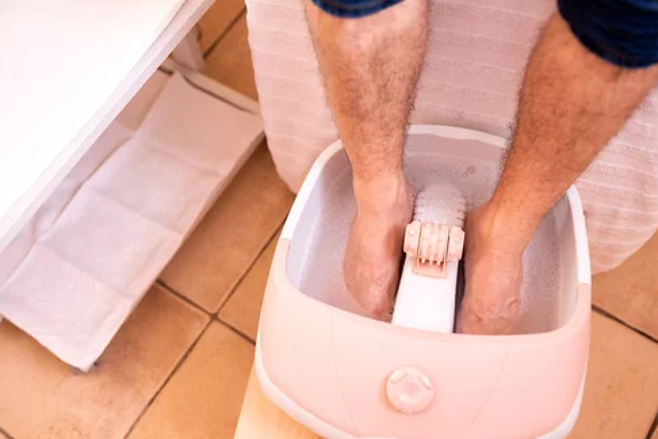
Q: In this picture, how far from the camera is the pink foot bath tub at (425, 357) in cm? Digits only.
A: 102.3
